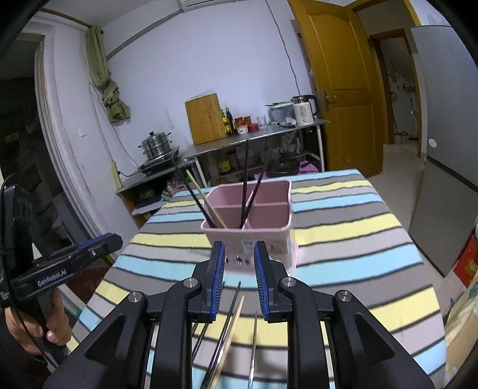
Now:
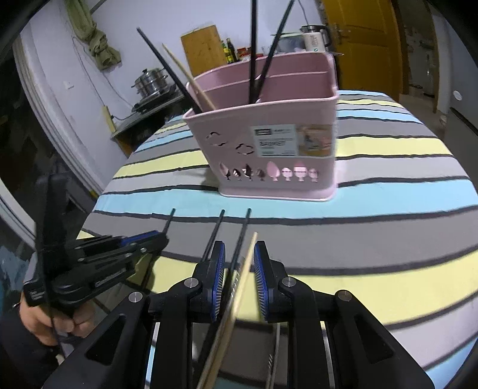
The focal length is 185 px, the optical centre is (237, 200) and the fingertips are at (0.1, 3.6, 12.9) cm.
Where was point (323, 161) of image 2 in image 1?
[283, 256]
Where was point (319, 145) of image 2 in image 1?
[279, 250]
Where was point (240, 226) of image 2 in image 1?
[234, 292]
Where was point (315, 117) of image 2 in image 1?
[276, 237]
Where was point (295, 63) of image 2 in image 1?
[270, 193]
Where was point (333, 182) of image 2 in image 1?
[293, 264]
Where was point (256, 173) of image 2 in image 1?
[244, 262]
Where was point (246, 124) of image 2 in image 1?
[238, 239]
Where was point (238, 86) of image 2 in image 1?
[235, 208]
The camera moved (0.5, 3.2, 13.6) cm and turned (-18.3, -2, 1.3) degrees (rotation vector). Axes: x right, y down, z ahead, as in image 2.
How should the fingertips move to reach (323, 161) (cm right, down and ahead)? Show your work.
In image 1: (283, 256)
Lens distortion: too large to triangulate
Depth by eye ≈ 15.0 cm
Right of the camera ≈ 7.7 cm
Down from the camera ≈ -3.6 cm
From the fingertips = (right, down, depth) − fingertips = (7.7, -3.6, 15.0) − (0.1, 3.6, 12.9) = (7.6, -7.2, 2.1) cm
If I closed now, would that point be between the fingertips? no
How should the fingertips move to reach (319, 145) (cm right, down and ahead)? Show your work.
In image 1: (279, 250)
Lens distortion: too large to triangulate
Depth by eye ≈ 13.9 cm
Right of the camera ≈ 6.9 cm
Down from the camera ≈ -4.6 cm
From the fingertips = (right, down, depth) − fingertips = (6.9, -4.6, 13.9) − (0.1, 3.6, 12.9) = (6.8, -8.2, 1.0) cm
If I closed now, would that point be between the fingertips? no
